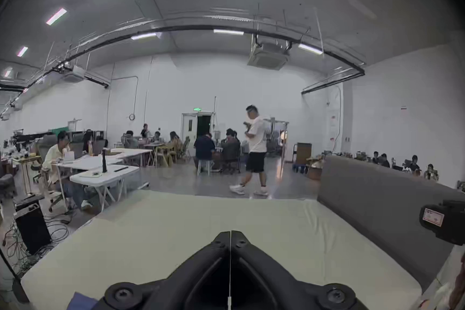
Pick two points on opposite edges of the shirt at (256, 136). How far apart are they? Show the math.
Physical span ≈ 64.5 cm
Endpoints: (256, 117), (257, 152)
Apparent span = √((257 - 256)² + (152 - 117)²) = 35 px
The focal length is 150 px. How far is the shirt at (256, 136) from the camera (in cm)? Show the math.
Distance = focal length × physical span / apparent span = 150 × 64.5 / 35 = 276.4 cm
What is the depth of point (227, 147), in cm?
443.9
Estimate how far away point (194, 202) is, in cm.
133.6
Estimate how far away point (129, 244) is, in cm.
66.9
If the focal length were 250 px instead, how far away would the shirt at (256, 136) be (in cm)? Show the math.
Distance = focal length × physical span / apparent span = 250 × 64.5 / 35 = 460.7 cm
